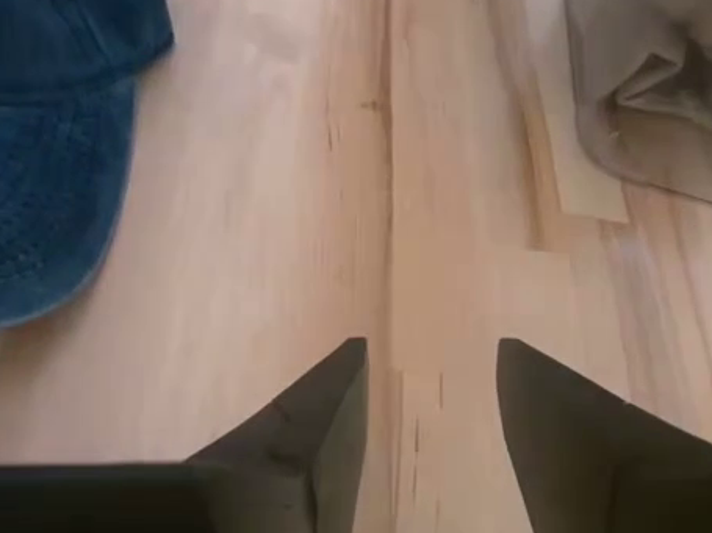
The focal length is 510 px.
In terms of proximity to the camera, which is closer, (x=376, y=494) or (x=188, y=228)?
(x=376, y=494)

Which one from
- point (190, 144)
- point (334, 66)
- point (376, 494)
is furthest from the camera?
point (334, 66)

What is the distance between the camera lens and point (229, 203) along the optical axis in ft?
0.737

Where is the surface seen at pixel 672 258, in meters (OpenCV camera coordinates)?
(0.172, -0.004, 0.263)

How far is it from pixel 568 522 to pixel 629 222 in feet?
0.783

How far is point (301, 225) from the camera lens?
0.745 feet

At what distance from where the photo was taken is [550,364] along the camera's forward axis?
9.0 centimetres

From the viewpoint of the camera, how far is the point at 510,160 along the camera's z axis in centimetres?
27.0

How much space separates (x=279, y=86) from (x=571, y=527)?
0.784 feet

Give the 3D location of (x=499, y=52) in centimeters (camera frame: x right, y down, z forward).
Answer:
(8.9, -13.2, 30.8)

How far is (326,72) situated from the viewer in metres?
0.271

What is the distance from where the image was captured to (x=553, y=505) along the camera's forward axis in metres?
0.076

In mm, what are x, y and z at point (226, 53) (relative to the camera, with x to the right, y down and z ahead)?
(-65, -107, 262)

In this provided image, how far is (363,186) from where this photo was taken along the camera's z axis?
243 millimetres

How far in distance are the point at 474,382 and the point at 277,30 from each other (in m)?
0.209

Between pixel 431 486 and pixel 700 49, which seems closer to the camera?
pixel 431 486

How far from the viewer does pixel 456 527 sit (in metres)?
0.183

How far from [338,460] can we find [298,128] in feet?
0.667

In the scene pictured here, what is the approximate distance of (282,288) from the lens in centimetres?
21.2

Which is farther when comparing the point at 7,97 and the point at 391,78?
the point at 391,78

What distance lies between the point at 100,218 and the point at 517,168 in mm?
200

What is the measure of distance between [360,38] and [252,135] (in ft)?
0.313

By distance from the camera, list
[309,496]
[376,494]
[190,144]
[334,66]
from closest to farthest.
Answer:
[309,496] → [376,494] → [190,144] → [334,66]
